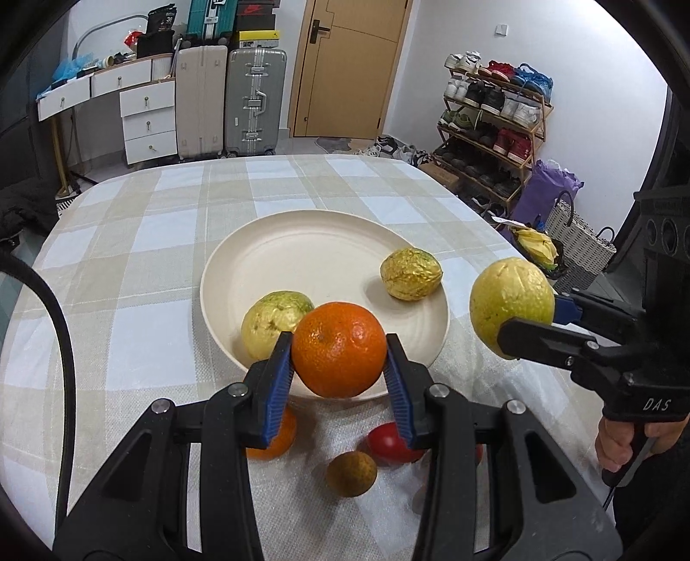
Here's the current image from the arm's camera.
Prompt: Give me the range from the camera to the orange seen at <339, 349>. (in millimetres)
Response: 94 millimetres

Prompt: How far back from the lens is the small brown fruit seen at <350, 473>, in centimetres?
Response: 10.4 centimetres

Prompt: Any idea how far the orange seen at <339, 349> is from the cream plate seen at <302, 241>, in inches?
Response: 7.1 inches

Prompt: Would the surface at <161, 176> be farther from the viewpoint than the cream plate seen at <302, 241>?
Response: yes

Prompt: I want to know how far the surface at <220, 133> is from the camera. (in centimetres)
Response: 131.5 centimetres

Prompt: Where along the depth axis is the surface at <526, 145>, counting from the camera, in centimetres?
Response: 102.3 centimetres

